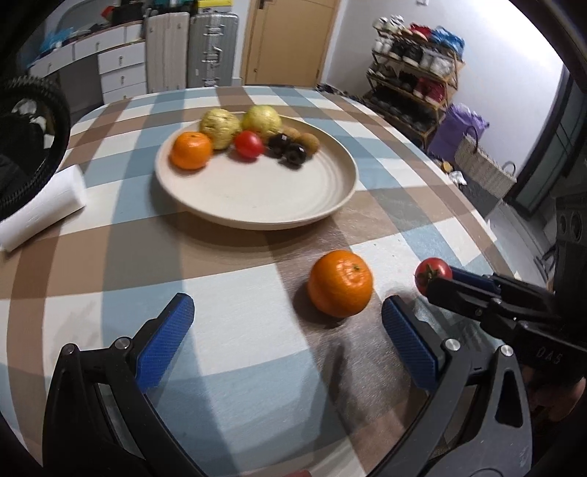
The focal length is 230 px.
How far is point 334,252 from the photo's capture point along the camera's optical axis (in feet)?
0.522

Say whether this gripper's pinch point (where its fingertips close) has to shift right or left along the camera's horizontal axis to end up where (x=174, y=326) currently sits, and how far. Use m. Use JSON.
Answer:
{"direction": "left", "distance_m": 0.053}

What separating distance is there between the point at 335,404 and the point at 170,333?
0.119 m

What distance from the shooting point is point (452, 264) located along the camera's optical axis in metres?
0.227

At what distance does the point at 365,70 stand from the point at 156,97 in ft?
8.248

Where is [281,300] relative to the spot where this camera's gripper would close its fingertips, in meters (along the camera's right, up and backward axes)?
(-0.005, -0.018, -0.038)

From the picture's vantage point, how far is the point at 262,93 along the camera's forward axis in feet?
1.624

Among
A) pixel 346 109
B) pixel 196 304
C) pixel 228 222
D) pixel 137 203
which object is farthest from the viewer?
pixel 346 109

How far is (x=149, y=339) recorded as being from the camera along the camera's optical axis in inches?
2.72

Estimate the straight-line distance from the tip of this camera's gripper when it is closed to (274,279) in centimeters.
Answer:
5.0

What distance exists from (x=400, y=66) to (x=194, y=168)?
6.875 feet

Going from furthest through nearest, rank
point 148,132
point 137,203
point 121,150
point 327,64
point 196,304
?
1. point 327,64
2. point 148,132
3. point 121,150
4. point 137,203
5. point 196,304

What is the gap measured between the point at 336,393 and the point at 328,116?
0.493 m

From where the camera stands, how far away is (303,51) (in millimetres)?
2208

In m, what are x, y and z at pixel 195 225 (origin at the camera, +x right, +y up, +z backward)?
(-0.086, 0.006, -0.200)

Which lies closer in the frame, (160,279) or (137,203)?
(160,279)

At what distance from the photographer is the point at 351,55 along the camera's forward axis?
2.103m

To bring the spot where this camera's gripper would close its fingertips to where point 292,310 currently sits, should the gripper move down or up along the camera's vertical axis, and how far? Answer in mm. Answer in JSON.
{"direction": "down", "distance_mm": 25}

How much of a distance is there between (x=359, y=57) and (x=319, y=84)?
0.788 m

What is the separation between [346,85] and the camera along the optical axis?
7.758ft

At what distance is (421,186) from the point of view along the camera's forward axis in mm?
329

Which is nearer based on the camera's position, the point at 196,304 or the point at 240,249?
the point at 196,304

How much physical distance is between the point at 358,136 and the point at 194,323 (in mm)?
415

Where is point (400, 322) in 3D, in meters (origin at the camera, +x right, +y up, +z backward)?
(0.052, -0.042, -0.089)

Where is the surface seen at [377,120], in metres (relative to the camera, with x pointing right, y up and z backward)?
(0.239, 0.294, -0.514)

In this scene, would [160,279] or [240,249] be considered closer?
[160,279]

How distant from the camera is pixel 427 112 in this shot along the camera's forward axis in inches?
54.24
